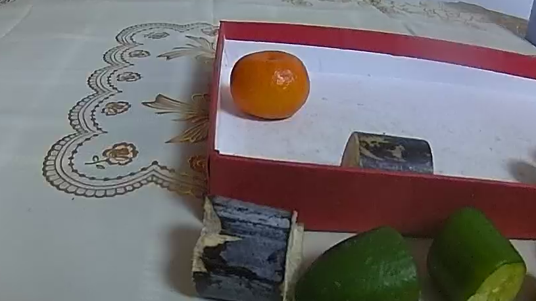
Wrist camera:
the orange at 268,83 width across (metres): 0.04
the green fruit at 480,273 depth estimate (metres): 0.15
